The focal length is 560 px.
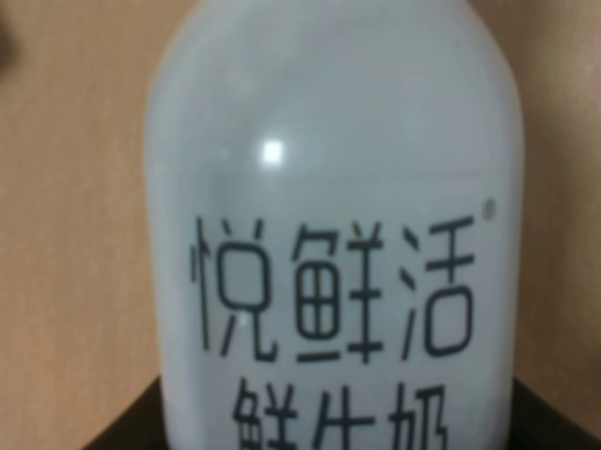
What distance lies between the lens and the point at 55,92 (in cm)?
15.4

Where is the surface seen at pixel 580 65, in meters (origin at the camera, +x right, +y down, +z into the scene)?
(0.074, -0.043, 0.150)

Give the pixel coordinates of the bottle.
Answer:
(333, 187)

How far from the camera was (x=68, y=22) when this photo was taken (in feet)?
0.50

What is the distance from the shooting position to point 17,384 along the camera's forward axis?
166 millimetres

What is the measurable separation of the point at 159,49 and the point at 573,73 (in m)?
0.11

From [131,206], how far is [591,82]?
0.421 ft

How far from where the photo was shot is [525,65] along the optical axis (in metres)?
0.15

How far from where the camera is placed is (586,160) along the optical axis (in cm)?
15.3

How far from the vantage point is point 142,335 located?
16.4 centimetres

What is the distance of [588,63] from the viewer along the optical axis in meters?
0.15

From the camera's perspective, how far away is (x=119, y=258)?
16.0 centimetres

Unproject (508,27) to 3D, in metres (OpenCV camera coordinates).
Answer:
(0.054, -0.052, 0.147)

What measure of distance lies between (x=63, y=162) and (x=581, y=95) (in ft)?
0.46
